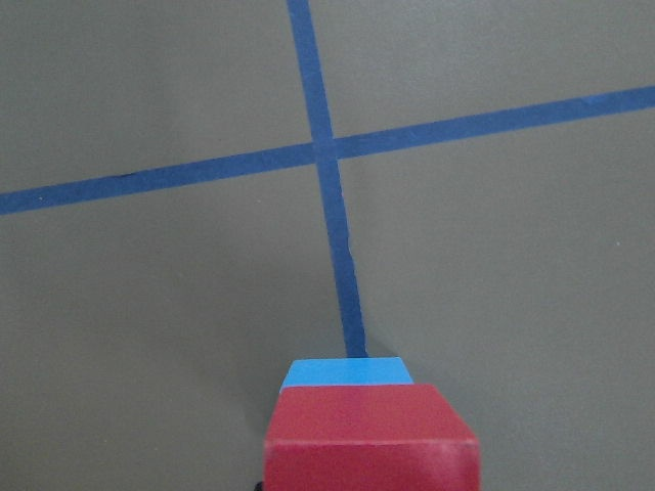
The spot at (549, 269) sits 0.22 m from the camera.
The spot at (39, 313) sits 0.23 m from the camera.
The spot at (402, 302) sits 0.22 m from the camera.
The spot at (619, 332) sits 0.22 m from the camera.
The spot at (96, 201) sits 0.23 m from the camera.
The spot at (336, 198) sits 0.22 m from the camera.
